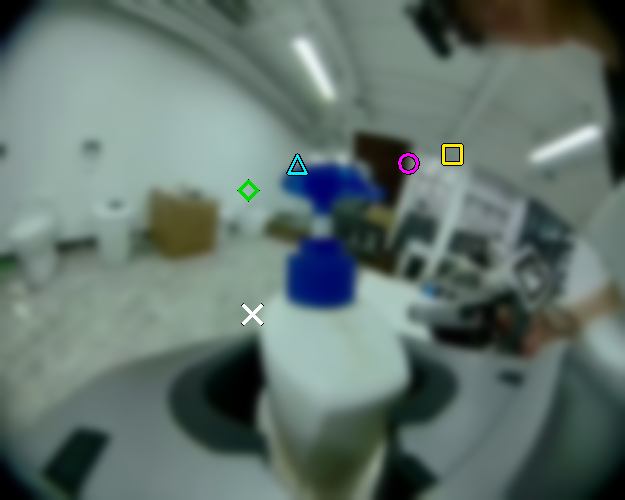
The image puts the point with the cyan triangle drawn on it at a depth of 4.16 m.
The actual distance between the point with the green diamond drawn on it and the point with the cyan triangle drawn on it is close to 1.80 m.
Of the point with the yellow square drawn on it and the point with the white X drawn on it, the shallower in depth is the point with the white X drawn on it.
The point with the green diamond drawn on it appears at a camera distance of 3.06 m.
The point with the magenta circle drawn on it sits 3.35 m from the camera.
